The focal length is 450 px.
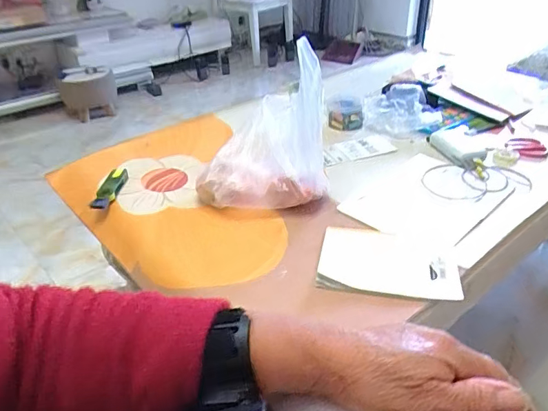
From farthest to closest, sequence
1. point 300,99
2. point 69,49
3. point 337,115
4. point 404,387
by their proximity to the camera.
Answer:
point 69,49, point 337,115, point 300,99, point 404,387

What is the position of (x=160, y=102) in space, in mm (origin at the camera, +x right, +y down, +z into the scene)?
(-600, -544, 2349)

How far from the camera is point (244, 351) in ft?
0.87

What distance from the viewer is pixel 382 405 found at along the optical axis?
0.820ft

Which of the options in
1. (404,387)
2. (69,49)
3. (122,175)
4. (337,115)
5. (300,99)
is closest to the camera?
(404,387)

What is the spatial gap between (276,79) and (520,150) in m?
1.64

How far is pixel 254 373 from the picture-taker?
0.26m

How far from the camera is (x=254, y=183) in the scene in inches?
31.24

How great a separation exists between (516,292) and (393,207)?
59.5cm

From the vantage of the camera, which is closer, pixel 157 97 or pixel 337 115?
pixel 337 115

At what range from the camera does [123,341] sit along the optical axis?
27.1 centimetres

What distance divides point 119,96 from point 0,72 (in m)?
0.67

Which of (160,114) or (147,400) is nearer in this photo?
(147,400)

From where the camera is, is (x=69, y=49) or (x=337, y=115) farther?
(x=69, y=49)

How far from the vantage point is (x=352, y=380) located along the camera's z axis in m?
0.25

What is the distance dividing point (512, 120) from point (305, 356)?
1.07 m

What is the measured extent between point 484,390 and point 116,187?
78.9cm

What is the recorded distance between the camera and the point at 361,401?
253 mm

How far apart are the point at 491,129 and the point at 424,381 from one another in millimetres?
984

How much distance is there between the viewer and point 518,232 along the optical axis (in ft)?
2.45

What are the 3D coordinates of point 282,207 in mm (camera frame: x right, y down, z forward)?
(16, 4, 802)

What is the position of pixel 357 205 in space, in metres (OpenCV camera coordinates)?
(0.152, -0.001, 0.810)

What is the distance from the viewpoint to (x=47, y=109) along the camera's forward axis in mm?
2355
